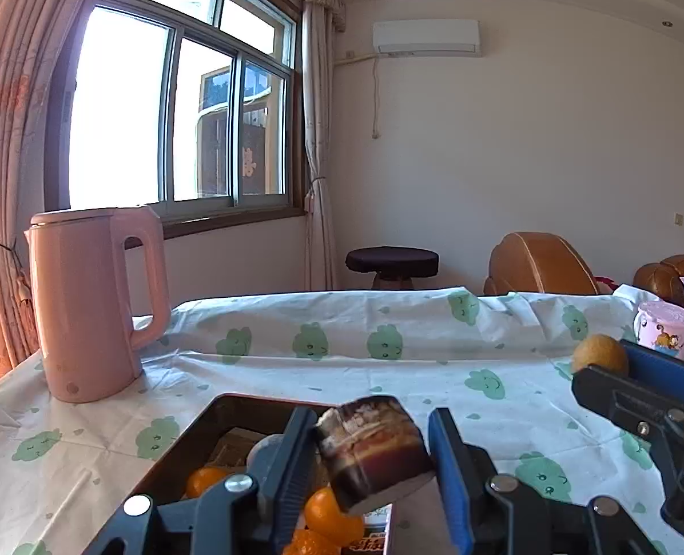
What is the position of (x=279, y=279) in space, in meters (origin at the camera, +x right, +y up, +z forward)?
(-0.388, -0.010, 2.170)

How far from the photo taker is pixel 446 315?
445 millimetres

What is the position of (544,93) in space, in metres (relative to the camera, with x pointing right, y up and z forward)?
(1.422, 1.429, 2.008)

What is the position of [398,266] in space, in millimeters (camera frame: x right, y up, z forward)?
(339, 68, 2105)

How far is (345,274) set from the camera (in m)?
2.565

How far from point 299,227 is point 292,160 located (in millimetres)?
479

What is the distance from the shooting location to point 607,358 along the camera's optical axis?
108 mm

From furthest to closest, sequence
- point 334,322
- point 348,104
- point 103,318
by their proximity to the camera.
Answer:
point 348,104 → point 334,322 → point 103,318

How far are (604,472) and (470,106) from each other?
8.507 ft

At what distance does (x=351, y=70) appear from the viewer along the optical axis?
244.7 centimetres

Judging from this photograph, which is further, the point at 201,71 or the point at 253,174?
the point at 253,174

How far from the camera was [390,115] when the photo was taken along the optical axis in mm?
2434

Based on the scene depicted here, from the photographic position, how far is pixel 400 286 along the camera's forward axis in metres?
2.187

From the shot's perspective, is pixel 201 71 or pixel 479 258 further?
pixel 479 258

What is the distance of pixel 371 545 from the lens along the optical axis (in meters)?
0.159

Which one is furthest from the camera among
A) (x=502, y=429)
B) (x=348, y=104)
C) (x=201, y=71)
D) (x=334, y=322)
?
(x=348, y=104)

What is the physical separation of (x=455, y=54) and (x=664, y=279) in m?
2.216

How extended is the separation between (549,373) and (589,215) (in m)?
2.393

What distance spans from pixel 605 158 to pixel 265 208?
2.415 m

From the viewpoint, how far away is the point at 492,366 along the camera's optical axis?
0.386 meters

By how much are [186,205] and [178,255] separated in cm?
25.9

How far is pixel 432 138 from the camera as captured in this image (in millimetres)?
2369

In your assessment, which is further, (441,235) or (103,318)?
(441,235)
